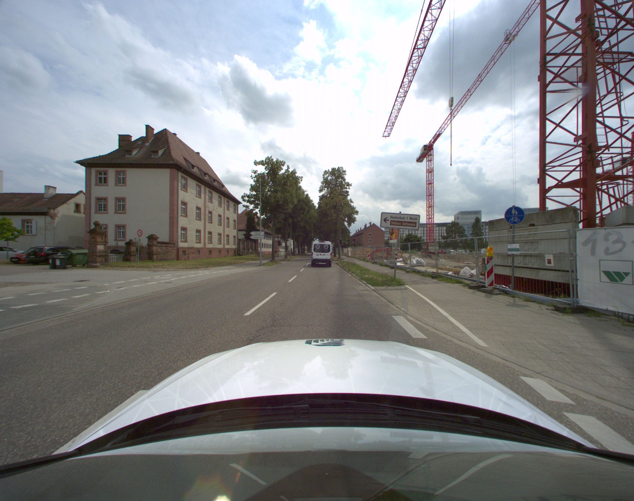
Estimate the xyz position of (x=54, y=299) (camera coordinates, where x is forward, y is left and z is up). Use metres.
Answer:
(7.58, 8.51, -1.58)

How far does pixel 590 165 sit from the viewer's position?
28.0 ft

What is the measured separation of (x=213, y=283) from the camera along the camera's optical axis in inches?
429

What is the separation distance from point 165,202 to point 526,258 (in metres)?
33.8

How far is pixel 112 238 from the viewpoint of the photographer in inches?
1132

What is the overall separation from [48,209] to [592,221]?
159ft

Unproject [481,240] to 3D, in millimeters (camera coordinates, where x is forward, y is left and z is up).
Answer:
(8956, -6032, 321)

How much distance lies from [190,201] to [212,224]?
6.91 m

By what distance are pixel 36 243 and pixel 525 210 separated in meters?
46.2

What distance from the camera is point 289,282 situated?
452 inches

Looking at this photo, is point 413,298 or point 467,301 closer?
point 467,301

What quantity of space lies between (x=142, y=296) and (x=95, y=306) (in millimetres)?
1493

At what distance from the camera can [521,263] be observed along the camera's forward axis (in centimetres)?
957

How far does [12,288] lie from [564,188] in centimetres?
2301

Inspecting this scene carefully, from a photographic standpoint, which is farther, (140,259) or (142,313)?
(140,259)

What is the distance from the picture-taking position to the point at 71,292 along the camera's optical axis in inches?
343

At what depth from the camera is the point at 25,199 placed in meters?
31.1

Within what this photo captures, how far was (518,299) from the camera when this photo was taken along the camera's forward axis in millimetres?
7167

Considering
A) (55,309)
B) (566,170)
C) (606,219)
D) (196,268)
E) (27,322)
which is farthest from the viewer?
(196,268)

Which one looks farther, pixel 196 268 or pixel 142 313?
pixel 196 268

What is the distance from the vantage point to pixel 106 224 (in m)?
28.8

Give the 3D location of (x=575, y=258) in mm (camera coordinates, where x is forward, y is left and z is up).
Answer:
(5693, -6097, -221)

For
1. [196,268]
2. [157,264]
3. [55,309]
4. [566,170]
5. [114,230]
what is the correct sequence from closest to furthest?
[55,309]
[566,170]
[196,268]
[157,264]
[114,230]
